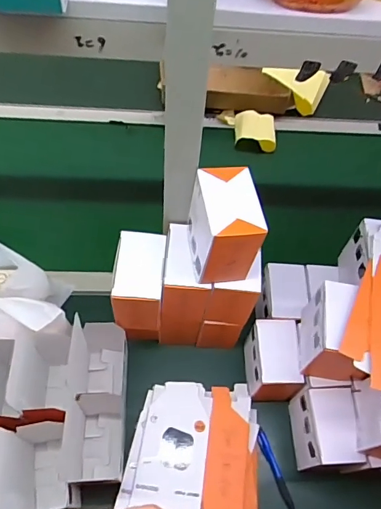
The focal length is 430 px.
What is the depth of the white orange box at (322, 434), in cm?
63.5
